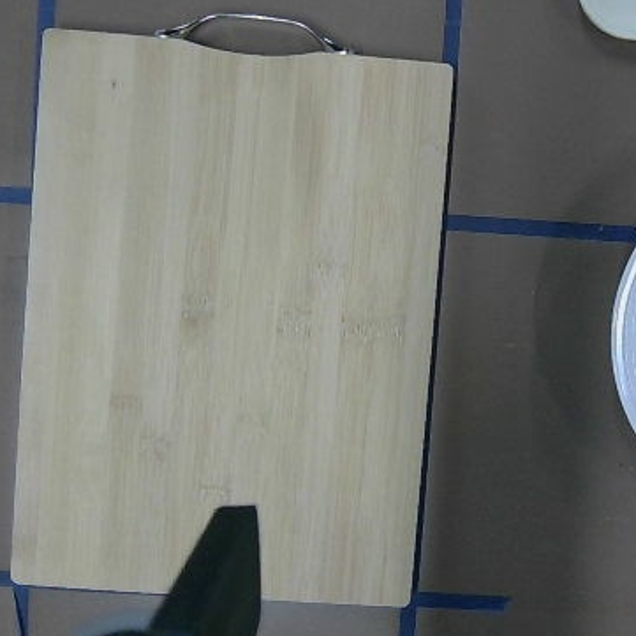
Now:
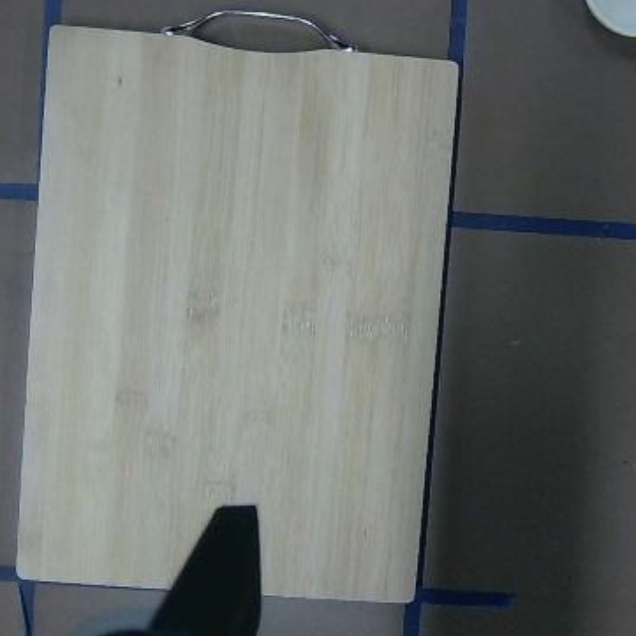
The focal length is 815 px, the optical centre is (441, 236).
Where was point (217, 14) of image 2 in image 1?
[211, 18]
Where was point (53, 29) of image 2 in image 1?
[47, 32]
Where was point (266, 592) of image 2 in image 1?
[265, 595]
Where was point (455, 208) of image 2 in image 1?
[450, 211]
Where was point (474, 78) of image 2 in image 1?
[468, 81]
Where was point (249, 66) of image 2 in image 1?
[243, 69]
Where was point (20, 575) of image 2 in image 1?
[14, 579]
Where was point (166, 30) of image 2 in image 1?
[160, 33]
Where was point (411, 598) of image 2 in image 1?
[407, 601]
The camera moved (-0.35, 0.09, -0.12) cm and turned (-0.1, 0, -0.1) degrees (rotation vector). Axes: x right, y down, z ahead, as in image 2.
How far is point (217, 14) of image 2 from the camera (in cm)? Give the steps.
In image 1: (211, 18)
Lens distortion: small
Corrected for the turn = (211, 18) rotated by (0.1, 0, 0.1) degrees = (211, 16)
Disparity in x = 211 - 217 = -6 px, too small to triangulate
Depth by eye ≈ 48.9 cm
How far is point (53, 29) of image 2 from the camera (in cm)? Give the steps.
In image 1: (47, 32)
Lens distortion: small
Corrected for the turn = (47, 32) rotated by (0.1, 0, 0.1) degrees = (47, 30)
Disparity in x = 47 - 53 = -6 px, too small to triangulate
Depth by eye ≈ 48.3 cm
